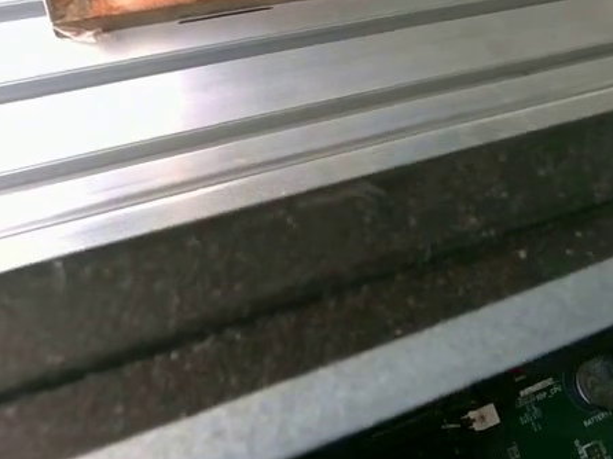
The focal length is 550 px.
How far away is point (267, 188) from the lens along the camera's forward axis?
0.23m

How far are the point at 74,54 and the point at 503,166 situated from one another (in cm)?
23.2

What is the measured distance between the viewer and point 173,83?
9.37 inches

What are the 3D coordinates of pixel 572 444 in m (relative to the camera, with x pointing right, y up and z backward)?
(0.096, -0.078, -0.192)

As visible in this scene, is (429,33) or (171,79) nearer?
(171,79)

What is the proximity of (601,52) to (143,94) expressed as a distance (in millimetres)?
232

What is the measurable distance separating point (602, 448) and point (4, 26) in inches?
11.53

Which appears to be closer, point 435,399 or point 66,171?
point 435,399

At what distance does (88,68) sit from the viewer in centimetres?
23.4

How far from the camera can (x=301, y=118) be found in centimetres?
24.2

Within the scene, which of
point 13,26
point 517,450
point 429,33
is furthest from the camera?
point 429,33

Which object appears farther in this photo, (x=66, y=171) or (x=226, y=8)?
(x=226, y=8)

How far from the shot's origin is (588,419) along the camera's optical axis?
19.6 centimetres

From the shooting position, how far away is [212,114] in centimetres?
23.6

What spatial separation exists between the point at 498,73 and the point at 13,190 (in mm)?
224

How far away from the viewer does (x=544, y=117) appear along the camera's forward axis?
25.9 cm

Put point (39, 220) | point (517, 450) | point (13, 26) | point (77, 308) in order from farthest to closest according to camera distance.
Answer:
1. point (13, 26)
2. point (39, 220)
3. point (517, 450)
4. point (77, 308)

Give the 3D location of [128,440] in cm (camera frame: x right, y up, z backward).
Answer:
(-1.2, -1.4, -3.7)

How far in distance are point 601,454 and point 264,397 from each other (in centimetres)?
20.1

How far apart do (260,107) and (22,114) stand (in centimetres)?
9.7

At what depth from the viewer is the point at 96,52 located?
9.30 inches

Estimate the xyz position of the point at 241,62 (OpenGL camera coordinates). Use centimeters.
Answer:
(-2.9, 7.6, -24.6)

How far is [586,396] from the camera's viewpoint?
193mm
